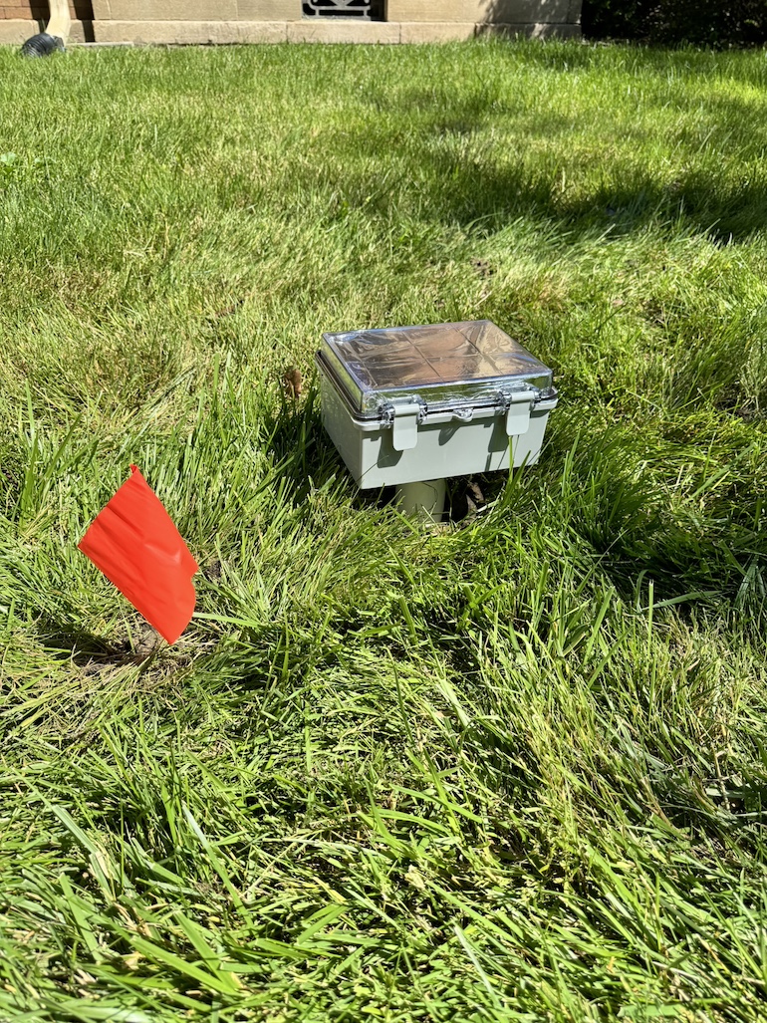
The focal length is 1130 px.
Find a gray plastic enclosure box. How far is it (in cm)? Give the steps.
Position in the image: (431, 400)
Endpoints: (321, 398), (554, 402)
Size in pixels = √((554 − 321)² + (402 − 398)²) = 233 px
True size ≈ 25.1 cm
Distance = focal length × true size ÷ size in pixels = 1130 × 25.1 ÷ 233 = 121.7 cm
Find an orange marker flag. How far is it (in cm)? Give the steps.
Position in the image: (143, 556)
Endpoints: (117, 492), (180, 634)
Size in pixels = √((180 − 117)² + (634 − 492)²) = 155 px
True size ≈ 14.4 cm
Distance = focal length × true size ÷ size in pixels = 1130 × 14.4 ÷ 155 = 105.0 cm
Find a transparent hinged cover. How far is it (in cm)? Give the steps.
Position in the image: (429, 366)
Endpoints: (319, 364), (550, 372)
Size in pixels = √((550 − 319)² + (372 − 364)²) = 231 px
True size ≈ 25.3 cm
Distance = focal length × true size ÷ size in pixels = 1130 × 25.3 ÷ 231 = 123.8 cm
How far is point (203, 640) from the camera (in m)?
1.168
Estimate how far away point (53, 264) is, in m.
1.718
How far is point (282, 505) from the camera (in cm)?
128.3
